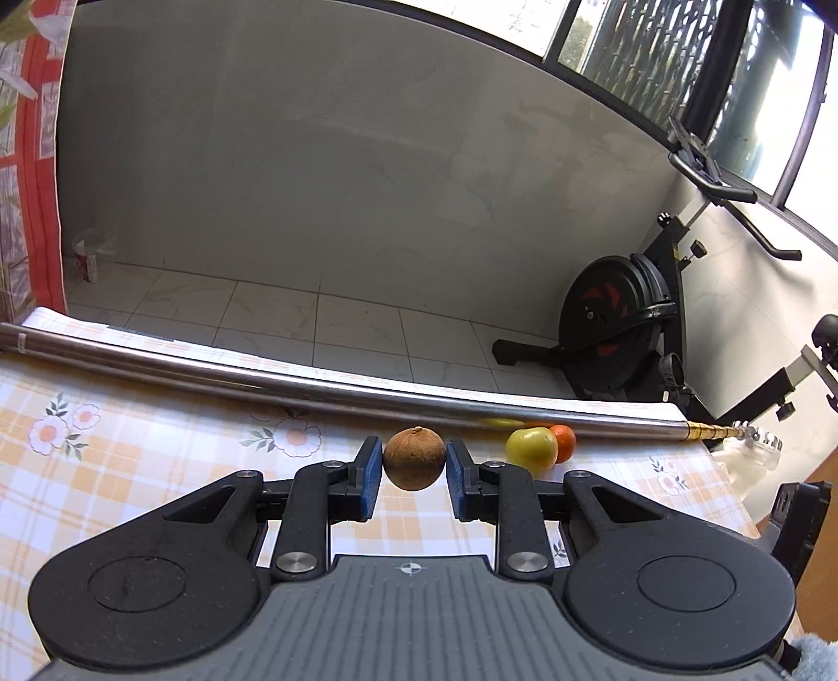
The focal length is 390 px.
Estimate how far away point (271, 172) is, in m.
1.052
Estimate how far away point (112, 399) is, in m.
0.249
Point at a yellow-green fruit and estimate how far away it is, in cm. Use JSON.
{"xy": [530, 448], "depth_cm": 31.9}
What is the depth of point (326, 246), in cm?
125.0
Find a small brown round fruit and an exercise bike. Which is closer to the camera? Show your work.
Small brown round fruit: pixel (414, 452), depth ≈ 13.7 cm
Exercise bike: pixel (621, 346), depth ≈ 109.7 cm
Comparison: 13.7 < 109.7
Closer to the camera: small brown round fruit
